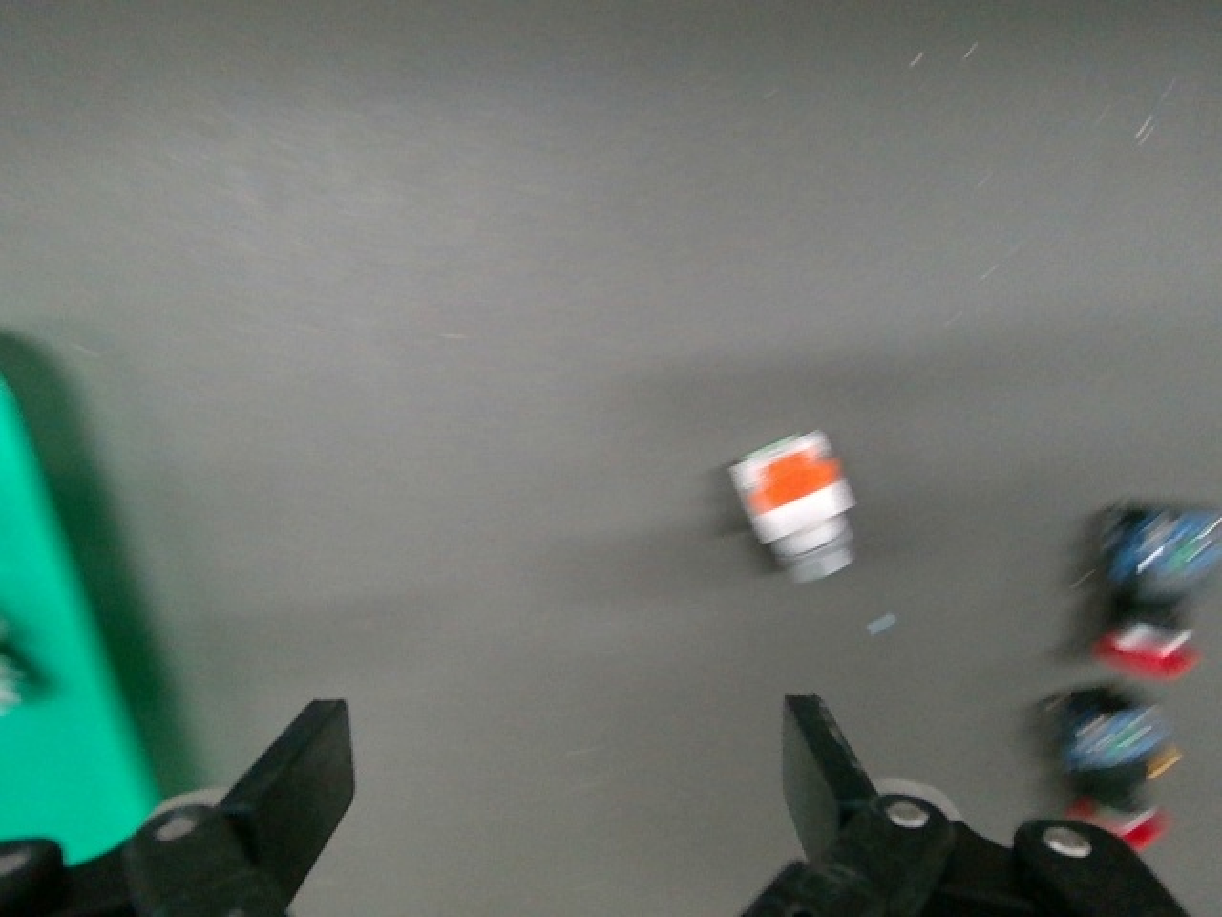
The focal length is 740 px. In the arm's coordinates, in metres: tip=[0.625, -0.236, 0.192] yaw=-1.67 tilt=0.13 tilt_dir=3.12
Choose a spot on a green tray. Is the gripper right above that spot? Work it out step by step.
Green tray: pixel (79, 788)
Going straight down, the gripper lands at: (591, 507)
Offset right in the picture ≈ -0.275 m
Offset up in the picture ≈ -0.148 m
Picture right, in the arm's axes = (cos(yaw), sin(yaw)) = (cos(-1.67), sin(-1.67)) = (-0.099, -0.995)
Picture up, in the arm's axes = (-sin(yaw), cos(yaw)) = (0.995, -0.099)
Move = offset right · picture right + offset up · picture up = -0.275 · (-0.099, -0.995) + (-0.148) · (0.995, -0.099) = (-0.120, 0.288) m
New position = tip + move = (0.625, -0.236) + (-0.120, 0.288) = (0.505, 0.052) m
Length of the move = √((-0.120)² + 0.288²) = 0.312 m
Lined up (within 0.02 m)? 0.312 ≥ 0.02, so no
